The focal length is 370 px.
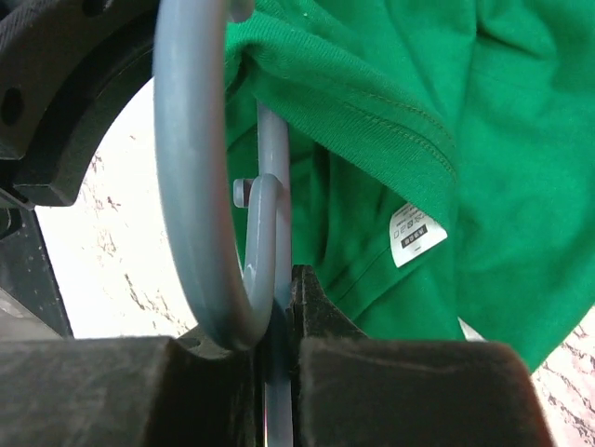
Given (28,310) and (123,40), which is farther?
(28,310)

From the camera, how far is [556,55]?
0.183m

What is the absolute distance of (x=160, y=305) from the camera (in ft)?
0.858

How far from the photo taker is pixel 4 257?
1.019ft

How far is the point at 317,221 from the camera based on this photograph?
0.204 meters

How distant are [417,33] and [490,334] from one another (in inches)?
6.45

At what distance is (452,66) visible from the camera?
0.193 meters

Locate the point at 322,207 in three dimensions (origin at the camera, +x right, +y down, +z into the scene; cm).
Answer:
(1.3, -1.0, 20.3)

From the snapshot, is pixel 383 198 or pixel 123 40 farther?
pixel 383 198

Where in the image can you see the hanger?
(181, 186)

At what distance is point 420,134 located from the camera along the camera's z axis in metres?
0.130

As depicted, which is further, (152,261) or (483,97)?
(152,261)

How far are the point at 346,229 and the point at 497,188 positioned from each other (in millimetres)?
83

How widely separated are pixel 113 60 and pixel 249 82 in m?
0.040

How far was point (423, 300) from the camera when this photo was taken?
0.625 feet

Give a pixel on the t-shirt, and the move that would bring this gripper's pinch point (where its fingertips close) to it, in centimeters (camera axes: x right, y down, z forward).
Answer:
(521, 140), offset (12.4, -6.3, 4.2)

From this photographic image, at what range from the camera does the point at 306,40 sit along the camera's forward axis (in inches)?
4.17

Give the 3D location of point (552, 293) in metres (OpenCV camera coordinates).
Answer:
(0.127, 0.034, 0.181)

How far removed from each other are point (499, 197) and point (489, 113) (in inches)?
1.82

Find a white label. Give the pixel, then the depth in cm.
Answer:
[416, 234], 17.8 cm
